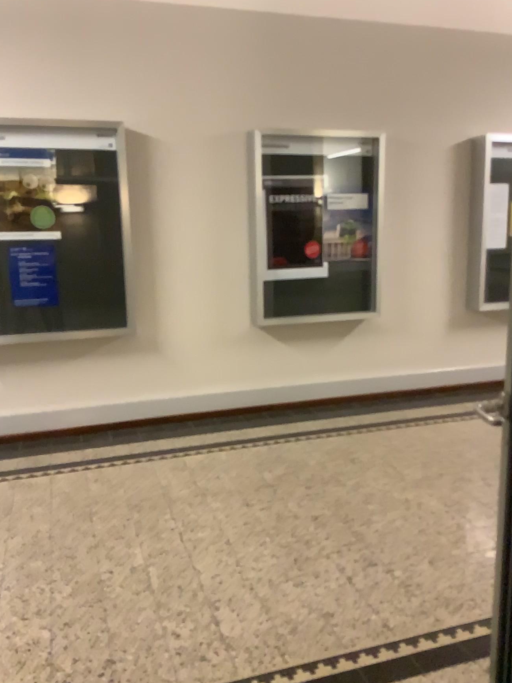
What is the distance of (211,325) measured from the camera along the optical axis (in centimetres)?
485

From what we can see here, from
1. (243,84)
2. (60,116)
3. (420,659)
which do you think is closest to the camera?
(420,659)

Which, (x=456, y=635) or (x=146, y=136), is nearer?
(x=456, y=635)

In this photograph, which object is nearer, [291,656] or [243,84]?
[291,656]

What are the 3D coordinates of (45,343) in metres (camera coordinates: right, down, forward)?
(-1.51, 0.01, 4.43)

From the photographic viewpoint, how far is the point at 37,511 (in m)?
3.30

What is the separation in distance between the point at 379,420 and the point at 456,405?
703 millimetres

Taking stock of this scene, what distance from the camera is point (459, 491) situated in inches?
137

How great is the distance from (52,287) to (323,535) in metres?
2.55

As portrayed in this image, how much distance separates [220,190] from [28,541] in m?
2.82

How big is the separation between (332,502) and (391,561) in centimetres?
64

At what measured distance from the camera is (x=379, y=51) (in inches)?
192

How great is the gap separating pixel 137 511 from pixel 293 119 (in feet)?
10.3

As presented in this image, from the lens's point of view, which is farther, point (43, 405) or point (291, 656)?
point (43, 405)

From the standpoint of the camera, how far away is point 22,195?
13.6 ft

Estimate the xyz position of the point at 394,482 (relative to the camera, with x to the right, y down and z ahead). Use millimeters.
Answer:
(809, 823, 3623)

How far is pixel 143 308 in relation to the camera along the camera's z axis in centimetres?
463

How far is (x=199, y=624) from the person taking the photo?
2.39m

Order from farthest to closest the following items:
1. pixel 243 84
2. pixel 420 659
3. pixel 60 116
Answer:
1. pixel 243 84
2. pixel 60 116
3. pixel 420 659

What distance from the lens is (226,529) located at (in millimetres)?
3113

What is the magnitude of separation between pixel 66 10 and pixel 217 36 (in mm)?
1058

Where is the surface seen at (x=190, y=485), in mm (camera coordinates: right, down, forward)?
(-383, 843, 3647)

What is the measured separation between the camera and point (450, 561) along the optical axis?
277cm
